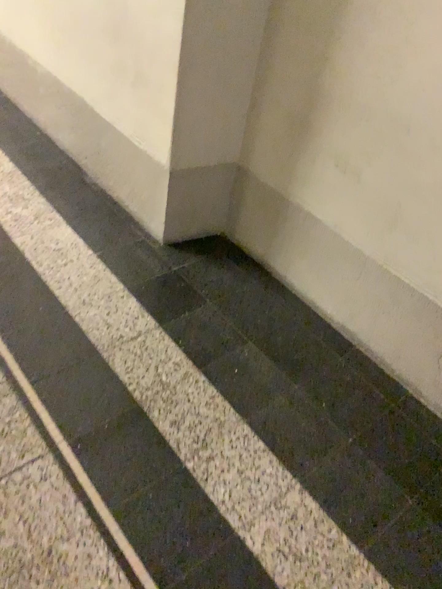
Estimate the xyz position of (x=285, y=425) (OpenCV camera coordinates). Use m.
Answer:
(0.17, 0.37, 1.31)

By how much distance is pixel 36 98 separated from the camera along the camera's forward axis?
226 cm

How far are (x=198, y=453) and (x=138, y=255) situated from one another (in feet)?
2.55

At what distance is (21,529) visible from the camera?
102 centimetres

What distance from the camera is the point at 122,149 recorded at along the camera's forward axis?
1.83m

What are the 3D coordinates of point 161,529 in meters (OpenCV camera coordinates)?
(-0.13, 0.53, 1.07)

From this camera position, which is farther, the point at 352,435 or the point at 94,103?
the point at 94,103

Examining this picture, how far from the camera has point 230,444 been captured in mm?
1248

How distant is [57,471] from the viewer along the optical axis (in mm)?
1122

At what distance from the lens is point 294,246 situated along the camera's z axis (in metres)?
1.65

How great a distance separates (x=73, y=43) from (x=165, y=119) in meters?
0.65

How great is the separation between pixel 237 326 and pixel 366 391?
0.43 m

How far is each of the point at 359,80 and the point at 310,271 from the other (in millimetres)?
608

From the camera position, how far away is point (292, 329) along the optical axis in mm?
1580

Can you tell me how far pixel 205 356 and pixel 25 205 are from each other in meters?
0.95

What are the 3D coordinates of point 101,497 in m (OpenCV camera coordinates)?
(-0.27, 0.47, 1.10)

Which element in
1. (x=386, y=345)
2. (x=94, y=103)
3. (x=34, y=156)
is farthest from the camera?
(x=34, y=156)

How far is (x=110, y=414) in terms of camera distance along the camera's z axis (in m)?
1.25

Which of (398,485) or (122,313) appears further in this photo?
(122,313)

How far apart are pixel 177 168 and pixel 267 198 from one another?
0.32 m

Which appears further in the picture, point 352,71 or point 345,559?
point 352,71

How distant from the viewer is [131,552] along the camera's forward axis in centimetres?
102

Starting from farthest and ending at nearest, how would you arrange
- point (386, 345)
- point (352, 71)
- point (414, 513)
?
point (386, 345)
point (352, 71)
point (414, 513)
